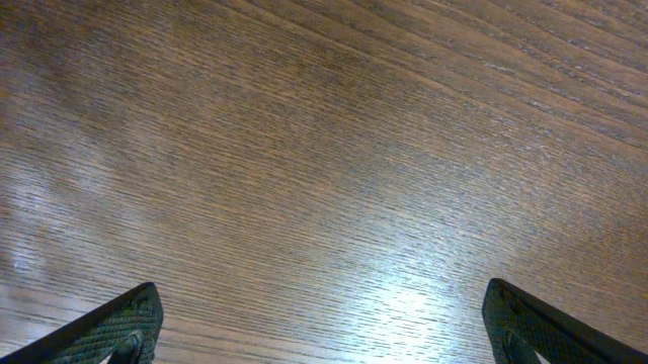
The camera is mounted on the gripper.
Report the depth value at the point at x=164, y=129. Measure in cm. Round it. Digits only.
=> 13
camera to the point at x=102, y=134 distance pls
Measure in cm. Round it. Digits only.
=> 13
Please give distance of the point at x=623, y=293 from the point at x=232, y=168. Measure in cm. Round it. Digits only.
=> 20
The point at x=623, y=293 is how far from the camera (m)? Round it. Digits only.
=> 0.16
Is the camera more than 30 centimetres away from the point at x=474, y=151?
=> No.
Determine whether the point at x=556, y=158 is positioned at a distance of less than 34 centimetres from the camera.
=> Yes.
